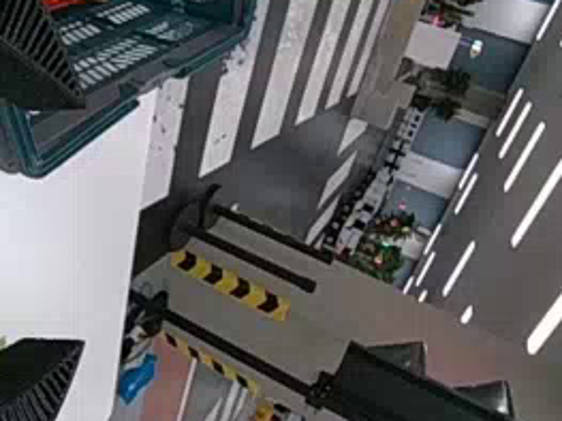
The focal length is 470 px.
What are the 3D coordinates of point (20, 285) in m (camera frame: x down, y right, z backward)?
(0.092, -0.319, -0.541)

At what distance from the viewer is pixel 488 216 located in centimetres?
857.8

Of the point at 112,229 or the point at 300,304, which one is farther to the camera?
the point at 300,304

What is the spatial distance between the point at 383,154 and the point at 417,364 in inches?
523.95

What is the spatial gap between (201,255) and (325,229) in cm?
693.7

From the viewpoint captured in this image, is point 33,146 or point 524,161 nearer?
point 33,146

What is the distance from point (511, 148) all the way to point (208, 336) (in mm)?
9218

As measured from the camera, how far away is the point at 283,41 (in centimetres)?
311.1

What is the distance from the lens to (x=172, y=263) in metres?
2.868

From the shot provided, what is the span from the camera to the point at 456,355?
2812 millimetres

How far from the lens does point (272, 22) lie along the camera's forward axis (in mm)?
2812

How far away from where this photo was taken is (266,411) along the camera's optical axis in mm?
10432

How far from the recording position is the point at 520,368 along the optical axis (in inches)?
112.54

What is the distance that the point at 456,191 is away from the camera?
14986mm

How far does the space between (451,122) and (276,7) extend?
13264mm

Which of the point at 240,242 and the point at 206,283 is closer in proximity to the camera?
the point at 206,283

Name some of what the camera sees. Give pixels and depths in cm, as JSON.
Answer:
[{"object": "crate", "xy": [24, 148], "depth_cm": 25.9}]

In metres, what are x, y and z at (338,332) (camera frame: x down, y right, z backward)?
(0.717, 0.333, -2.729)
